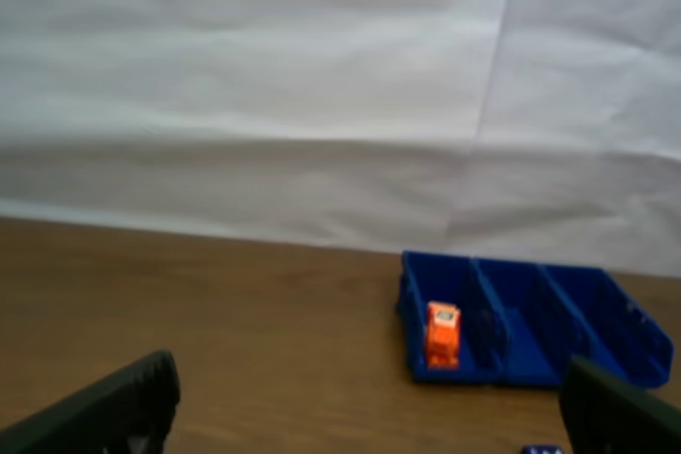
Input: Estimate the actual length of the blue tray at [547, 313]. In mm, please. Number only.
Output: 311
